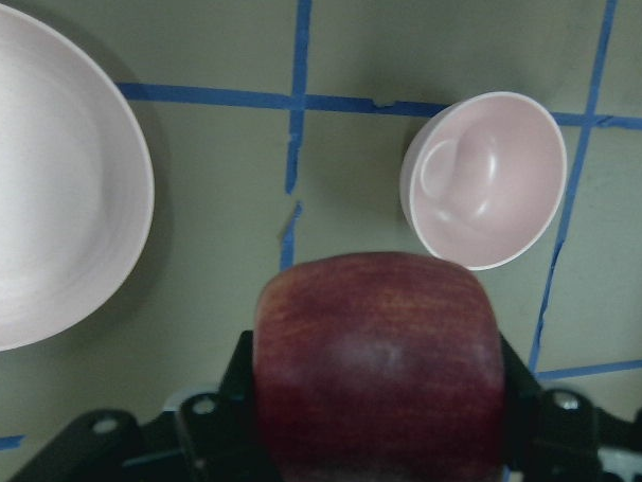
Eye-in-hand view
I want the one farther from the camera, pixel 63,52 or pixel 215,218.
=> Pixel 215,218
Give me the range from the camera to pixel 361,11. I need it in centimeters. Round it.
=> 32 cm
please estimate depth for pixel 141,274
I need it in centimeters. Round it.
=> 33 cm
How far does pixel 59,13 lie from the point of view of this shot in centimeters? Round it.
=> 28 cm
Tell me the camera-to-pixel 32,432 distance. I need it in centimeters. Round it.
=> 34 cm
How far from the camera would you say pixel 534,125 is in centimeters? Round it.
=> 33 cm
